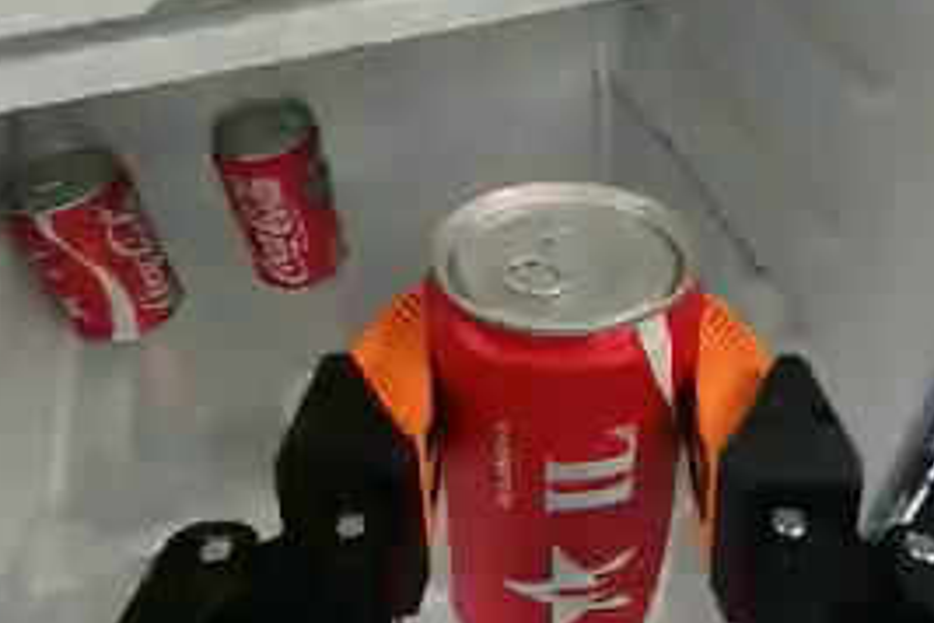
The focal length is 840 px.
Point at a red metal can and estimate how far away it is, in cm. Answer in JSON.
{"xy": [271, 162], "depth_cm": 43.3}
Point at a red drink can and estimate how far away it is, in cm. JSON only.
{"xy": [568, 302], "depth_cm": 16.0}
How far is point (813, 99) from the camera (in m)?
0.40
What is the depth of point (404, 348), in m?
0.17
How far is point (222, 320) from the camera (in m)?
0.49
